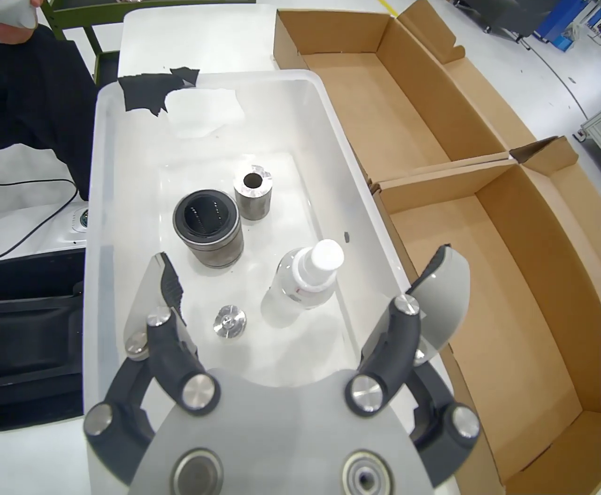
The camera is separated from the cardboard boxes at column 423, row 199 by 10.4 in.
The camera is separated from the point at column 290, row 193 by 10.9 in.
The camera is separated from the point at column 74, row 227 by 18.1 in.
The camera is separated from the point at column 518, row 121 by 15.7 in.
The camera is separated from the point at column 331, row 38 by 14.4 in.
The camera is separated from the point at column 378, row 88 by 14.6 in.
